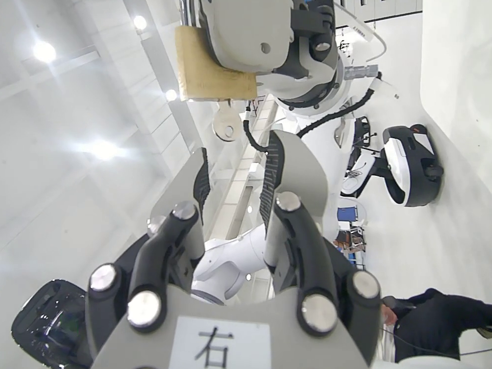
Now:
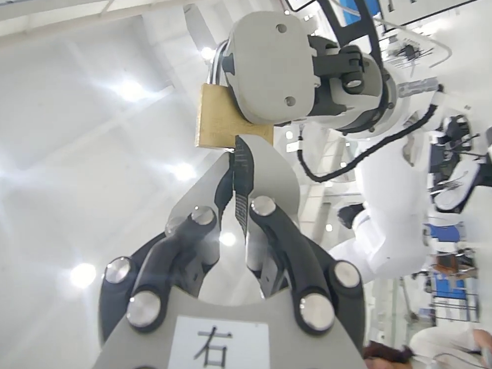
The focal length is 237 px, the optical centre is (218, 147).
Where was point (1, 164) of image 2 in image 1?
out of view
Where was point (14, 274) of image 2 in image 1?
out of view
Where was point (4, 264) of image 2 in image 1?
out of view
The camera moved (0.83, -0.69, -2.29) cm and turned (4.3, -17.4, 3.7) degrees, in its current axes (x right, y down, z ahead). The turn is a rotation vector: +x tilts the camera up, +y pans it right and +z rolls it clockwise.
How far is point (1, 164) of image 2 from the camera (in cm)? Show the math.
In image 1: out of view, so can't triangulate
Depth by eye ≈ 213.6 cm
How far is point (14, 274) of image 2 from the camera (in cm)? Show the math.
In image 1: out of view, so can't triangulate
Depth by eye ≈ 206.3 cm
